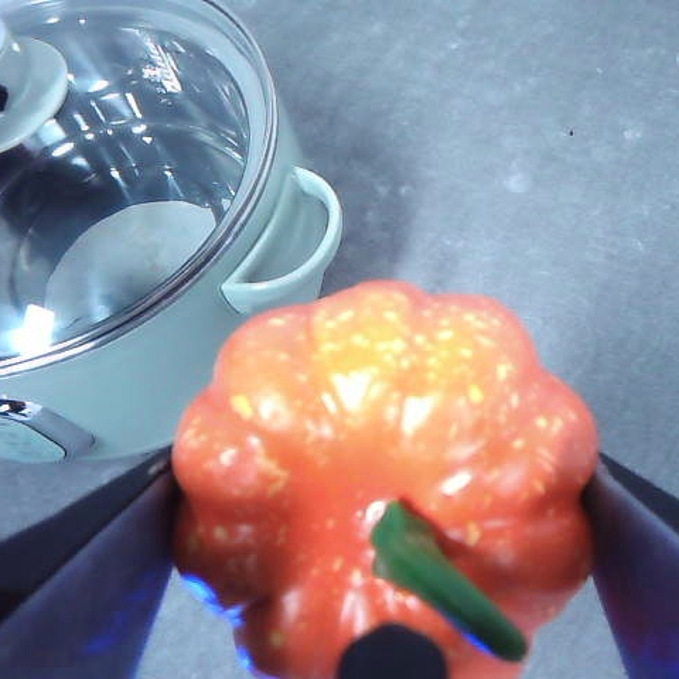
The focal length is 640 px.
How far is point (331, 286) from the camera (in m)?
0.417
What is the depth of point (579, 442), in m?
0.104
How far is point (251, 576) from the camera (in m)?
0.080
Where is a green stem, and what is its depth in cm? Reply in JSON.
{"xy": [449, 579], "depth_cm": 8.4}
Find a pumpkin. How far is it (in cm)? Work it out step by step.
Position in the image: (384, 480)
Edges: (178, 480), (587, 480)
Apparent size = 587 - 178 = 409 px
Physical size ≈ 6.6 cm
Depth = focal length * physical size / apparent size = 640 * 6.6 / 409 = 10.3 cm
